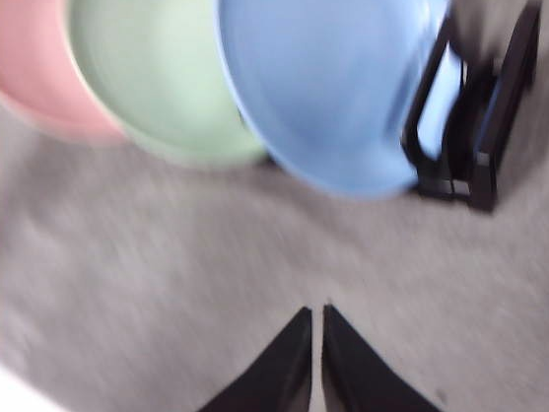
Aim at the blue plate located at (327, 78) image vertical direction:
up
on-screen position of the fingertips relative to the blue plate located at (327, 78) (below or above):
below
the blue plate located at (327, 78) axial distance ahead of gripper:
21.7 cm
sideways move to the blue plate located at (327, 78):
right: 0.8 cm
